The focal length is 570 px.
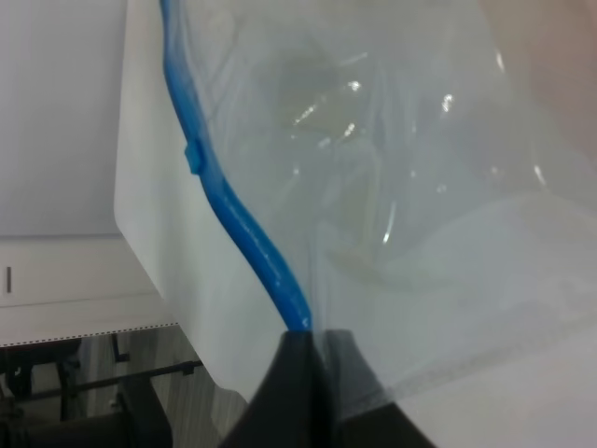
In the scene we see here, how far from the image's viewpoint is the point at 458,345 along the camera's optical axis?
273mm

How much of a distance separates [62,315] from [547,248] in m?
1.197

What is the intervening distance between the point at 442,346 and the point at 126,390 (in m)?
0.347

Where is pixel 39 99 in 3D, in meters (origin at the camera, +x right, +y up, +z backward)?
(-0.316, 0.152, -0.696)

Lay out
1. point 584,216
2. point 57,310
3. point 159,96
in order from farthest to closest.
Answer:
point 57,310
point 159,96
point 584,216

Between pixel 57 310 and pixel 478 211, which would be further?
pixel 57 310

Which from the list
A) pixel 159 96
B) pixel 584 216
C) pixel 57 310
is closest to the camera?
pixel 584 216

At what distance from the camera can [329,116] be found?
0.349 metres

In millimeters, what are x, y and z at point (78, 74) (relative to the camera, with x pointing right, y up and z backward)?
(-269, 183, -696)

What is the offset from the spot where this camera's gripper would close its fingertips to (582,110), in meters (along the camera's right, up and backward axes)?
(0.107, 0.074, -0.102)

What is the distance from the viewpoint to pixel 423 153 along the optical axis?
0.289 metres

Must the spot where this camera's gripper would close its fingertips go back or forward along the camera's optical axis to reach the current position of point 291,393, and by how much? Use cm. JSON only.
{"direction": "back", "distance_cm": 3.0}

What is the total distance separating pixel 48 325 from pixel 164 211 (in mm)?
808

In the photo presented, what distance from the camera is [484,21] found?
0.257m

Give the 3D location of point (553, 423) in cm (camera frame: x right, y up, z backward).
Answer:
(10.3, -8.1, -23.4)

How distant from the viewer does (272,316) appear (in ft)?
1.369

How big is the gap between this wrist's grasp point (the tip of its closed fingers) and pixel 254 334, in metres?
0.330

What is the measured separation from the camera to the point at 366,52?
0.322 metres

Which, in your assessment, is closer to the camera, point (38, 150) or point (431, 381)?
point (431, 381)

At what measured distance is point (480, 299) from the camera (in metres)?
0.263

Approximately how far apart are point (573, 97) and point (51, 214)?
742mm

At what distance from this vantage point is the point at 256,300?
0.438 meters

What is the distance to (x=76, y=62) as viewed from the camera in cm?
68.7

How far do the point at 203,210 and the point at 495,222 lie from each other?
306 millimetres

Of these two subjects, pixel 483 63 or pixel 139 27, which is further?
pixel 139 27

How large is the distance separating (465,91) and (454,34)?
0.028m

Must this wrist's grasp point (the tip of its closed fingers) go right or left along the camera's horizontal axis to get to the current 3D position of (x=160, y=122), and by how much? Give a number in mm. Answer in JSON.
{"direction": "left", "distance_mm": 145}
